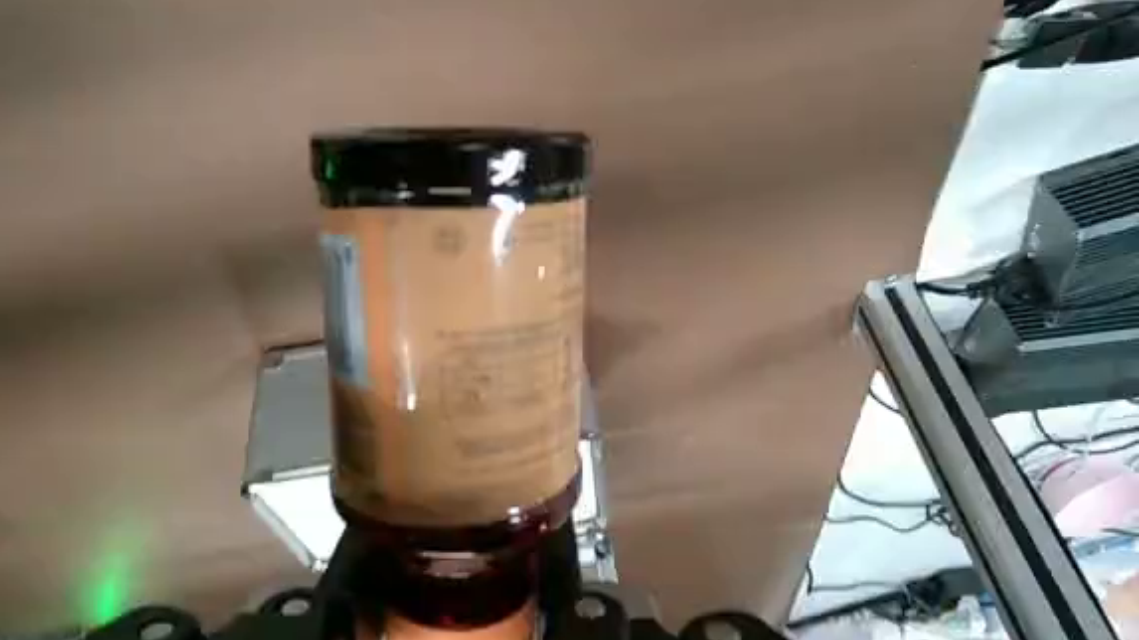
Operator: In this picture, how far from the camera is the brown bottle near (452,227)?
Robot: 0.104 m
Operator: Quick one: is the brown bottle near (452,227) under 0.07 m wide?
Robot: yes
